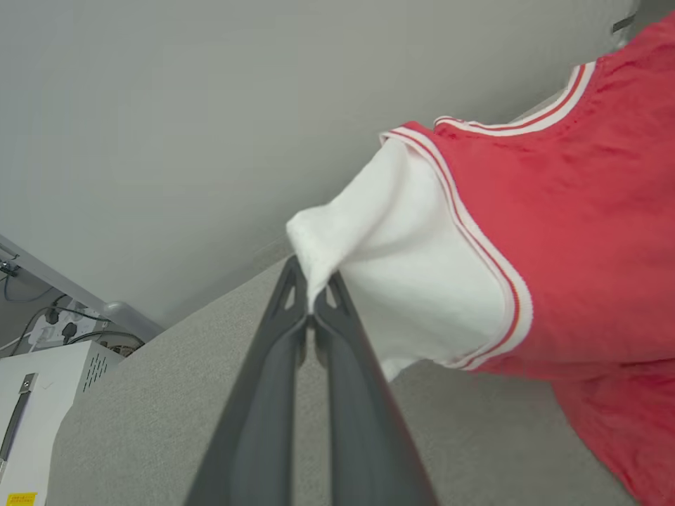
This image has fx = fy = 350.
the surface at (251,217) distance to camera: 59 centimetres.
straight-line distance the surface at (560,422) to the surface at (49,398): 75 centimetres.
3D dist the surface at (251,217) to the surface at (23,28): 38 centimetres.
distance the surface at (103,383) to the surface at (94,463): 9 centimetres.
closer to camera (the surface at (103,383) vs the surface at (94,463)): The surface at (94,463).
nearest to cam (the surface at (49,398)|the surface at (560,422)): The surface at (560,422).
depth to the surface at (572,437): 26 centimetres.
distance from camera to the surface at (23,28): 28 centimetres.
